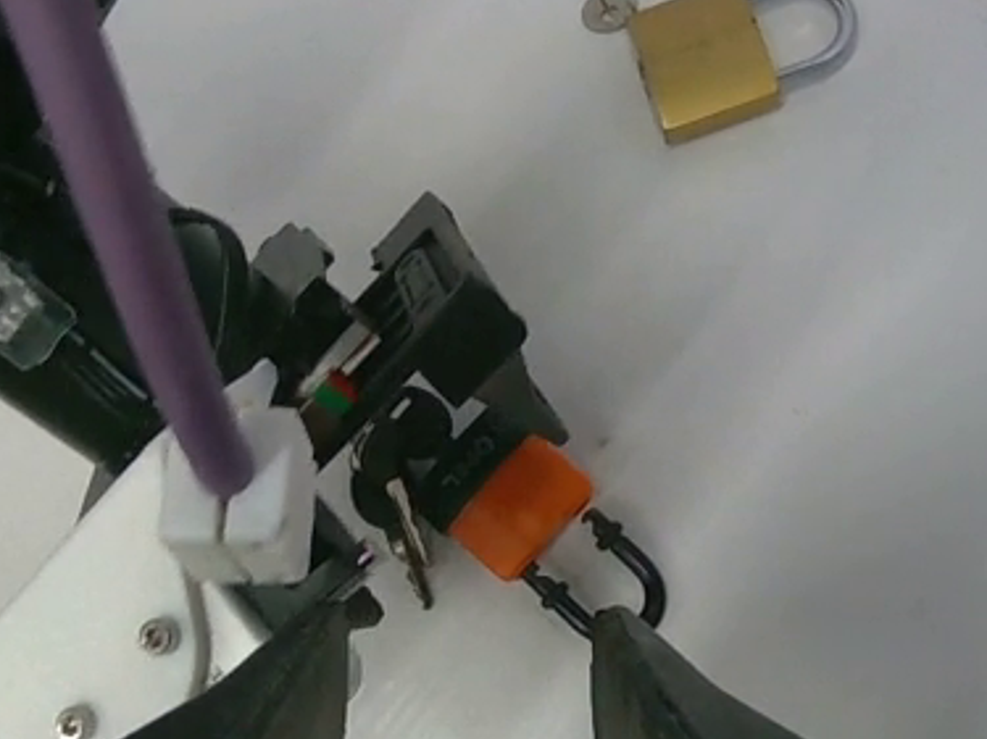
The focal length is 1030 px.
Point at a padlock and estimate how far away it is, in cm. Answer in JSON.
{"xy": [706, 59], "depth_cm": 33.9}
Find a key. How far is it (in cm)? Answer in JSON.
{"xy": [611, 3], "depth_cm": 36.8}
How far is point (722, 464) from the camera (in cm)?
32.8
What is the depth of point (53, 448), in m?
0.387
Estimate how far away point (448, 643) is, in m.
0.337
